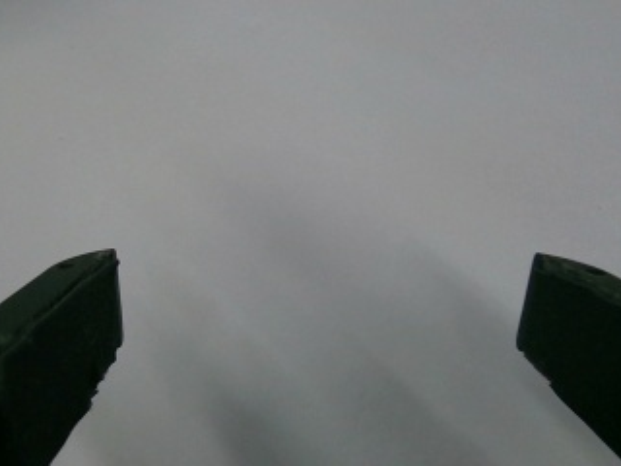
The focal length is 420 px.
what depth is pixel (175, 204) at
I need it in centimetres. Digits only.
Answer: 16.2
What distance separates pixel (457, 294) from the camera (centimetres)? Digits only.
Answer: 14.4
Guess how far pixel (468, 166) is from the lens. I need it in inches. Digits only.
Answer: 7.0
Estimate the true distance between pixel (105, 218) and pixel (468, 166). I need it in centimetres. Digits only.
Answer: 14.7
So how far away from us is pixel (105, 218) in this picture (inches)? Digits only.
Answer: 6.2
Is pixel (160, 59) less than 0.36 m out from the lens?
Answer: Yes
